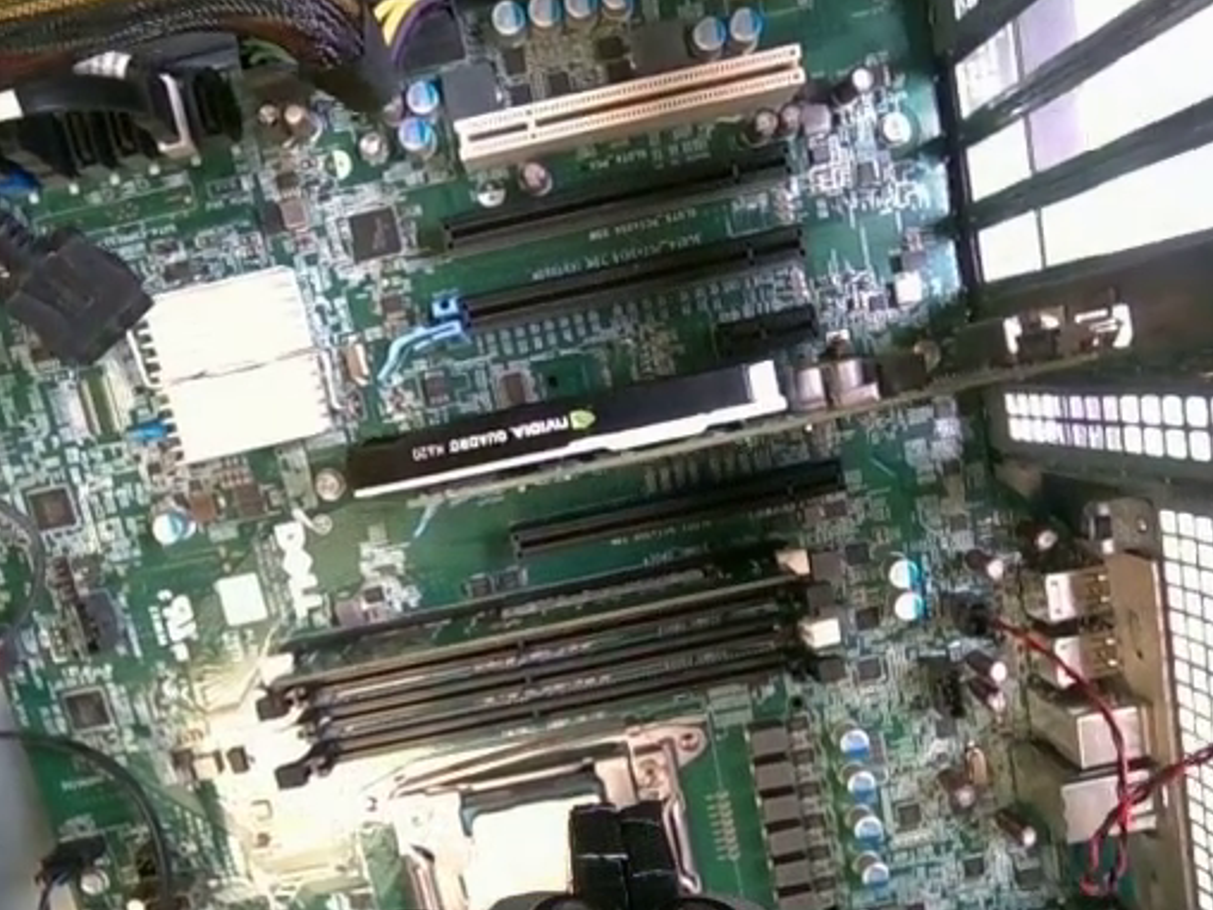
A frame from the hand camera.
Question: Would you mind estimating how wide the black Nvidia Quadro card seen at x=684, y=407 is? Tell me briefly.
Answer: Looks like 1.1 centimeters.

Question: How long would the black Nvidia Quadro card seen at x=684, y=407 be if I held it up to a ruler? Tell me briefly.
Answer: Best guess, 8.8 centimeters.

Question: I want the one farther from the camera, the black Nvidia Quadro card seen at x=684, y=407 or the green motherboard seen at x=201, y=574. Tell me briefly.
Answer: The green motherboard, by depth.

